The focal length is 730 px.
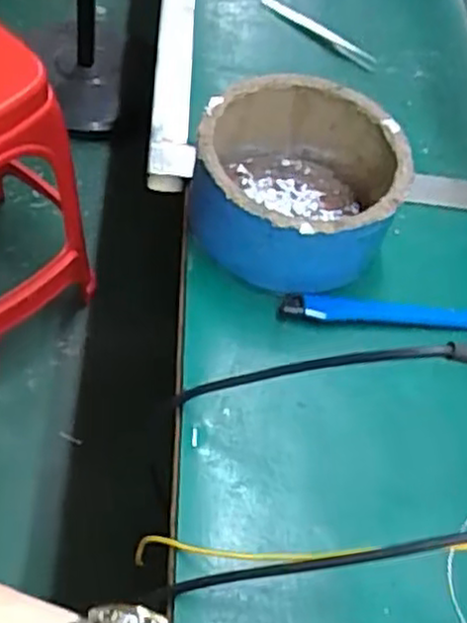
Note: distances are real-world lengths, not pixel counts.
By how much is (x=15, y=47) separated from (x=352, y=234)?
75.9cm

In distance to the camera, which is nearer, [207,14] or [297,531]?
[297,531]

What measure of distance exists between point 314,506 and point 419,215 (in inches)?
8.76

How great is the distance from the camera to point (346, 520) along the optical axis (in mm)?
356

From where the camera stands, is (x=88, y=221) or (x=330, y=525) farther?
(x=88, y=221)

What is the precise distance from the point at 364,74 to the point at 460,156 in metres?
0.101

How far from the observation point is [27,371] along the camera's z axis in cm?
121.1

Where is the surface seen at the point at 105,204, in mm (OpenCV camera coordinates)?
(-251, -207, 1453)

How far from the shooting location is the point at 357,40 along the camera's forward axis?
0.602 meters

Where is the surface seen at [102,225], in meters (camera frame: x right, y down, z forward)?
(-0.256, -0.165, 1.447)

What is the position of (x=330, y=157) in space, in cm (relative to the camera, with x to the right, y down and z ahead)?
(6.3, -9.9, 49.0)

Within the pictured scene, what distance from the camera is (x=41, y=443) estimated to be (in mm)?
1219

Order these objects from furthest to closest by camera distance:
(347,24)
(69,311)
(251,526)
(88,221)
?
(88,221), (69,311), (347,24), (251,526)

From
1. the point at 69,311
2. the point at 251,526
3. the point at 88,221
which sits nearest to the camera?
the point at 251,526

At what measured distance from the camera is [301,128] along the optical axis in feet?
1.588

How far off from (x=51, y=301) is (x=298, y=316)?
89.9 centimetres

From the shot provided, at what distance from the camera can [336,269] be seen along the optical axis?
427 mm

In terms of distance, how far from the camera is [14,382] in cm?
120.4

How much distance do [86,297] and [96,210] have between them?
0.797 ft

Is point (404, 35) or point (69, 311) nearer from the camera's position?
point (404, 35)

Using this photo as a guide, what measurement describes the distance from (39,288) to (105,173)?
43.0 cm

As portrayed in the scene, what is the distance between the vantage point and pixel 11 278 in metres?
1.348

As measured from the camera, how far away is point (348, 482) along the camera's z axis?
1.214ft
